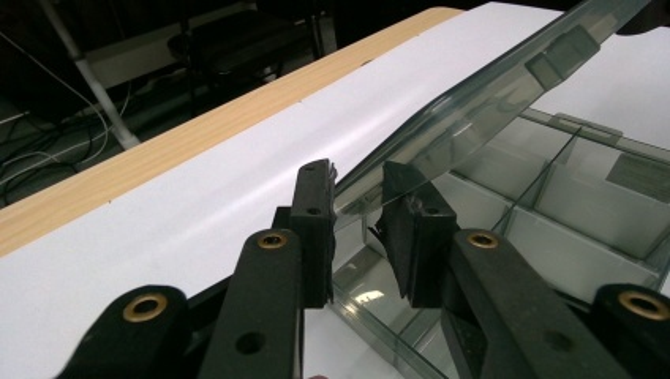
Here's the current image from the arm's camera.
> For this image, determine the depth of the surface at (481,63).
I'd say 39 centimeters.
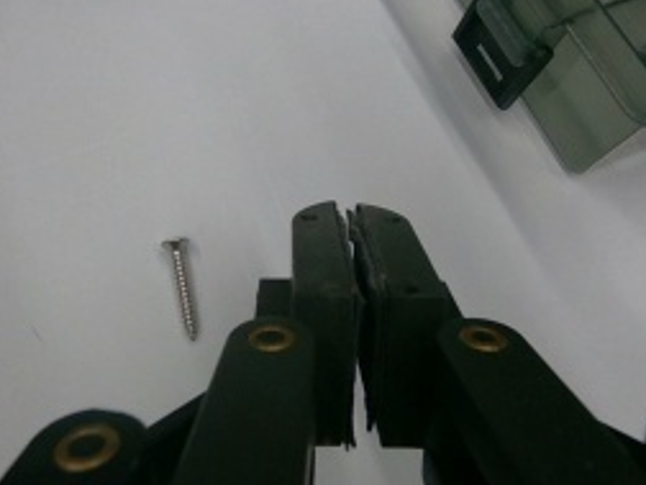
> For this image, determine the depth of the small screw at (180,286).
I'd say 14 centimeters.
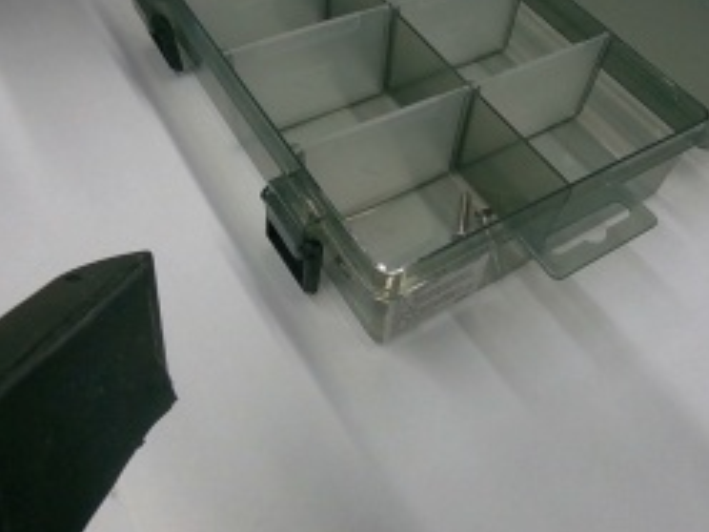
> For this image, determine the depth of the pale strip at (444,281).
I'd say 17 centimeters.
